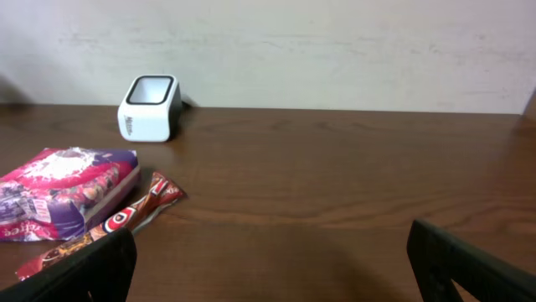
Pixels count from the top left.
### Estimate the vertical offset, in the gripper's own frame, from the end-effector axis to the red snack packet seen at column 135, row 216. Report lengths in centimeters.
The gripper's vertical error to the red snack packet seen at column 135, row 216, expressed in its own frame, is 11.9 cm down.

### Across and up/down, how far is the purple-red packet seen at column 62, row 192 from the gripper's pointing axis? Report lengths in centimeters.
Shift 20.4 cm to the left and 7.9 cm down.

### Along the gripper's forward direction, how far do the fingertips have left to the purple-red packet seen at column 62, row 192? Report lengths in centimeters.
Roughly 15.4 cm.

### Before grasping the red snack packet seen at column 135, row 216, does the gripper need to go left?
Yep.

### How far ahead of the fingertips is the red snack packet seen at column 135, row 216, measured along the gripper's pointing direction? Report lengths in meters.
Estimated 0.167 m.

